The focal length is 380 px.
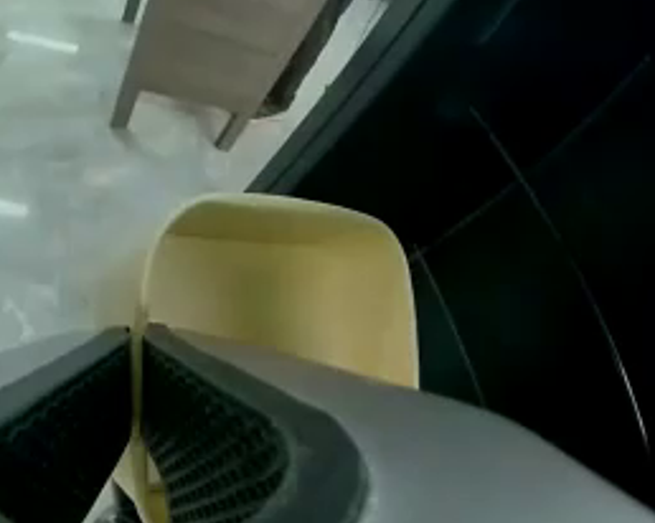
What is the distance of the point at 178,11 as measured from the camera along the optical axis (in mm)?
794

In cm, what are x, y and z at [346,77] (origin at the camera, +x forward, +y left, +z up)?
(24.3, -1.9, 11.5)

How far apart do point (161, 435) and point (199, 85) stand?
1140 millimetres

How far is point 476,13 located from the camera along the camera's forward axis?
19.5 centimetres

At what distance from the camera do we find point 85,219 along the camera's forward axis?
0.910m

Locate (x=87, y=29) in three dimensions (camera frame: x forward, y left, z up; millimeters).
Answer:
(1211, 952, 977)

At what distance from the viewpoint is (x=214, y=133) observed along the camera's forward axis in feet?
4.478

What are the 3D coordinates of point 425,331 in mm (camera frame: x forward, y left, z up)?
(543, -124, -88)

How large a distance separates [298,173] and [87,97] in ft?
3.949

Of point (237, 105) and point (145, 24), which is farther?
point (237, 105)

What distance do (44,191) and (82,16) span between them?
1.014 m

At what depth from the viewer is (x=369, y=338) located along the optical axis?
8.09 inches

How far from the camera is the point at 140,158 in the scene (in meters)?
1.112

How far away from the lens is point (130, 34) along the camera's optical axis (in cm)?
135.3

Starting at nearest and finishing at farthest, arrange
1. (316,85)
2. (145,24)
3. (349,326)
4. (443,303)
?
(349,326)
(443,303)
(145,24)
(316,85)

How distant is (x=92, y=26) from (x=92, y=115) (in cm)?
59.2

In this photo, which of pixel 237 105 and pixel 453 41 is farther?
pixel 237 105

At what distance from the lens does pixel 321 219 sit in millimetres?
175

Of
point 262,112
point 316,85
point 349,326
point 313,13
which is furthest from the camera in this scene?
point 316,85

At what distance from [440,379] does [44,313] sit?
0.804m

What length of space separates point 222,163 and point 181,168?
16.9cm

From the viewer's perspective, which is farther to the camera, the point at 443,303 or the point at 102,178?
the point at 102,178

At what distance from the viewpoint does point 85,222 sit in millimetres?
906
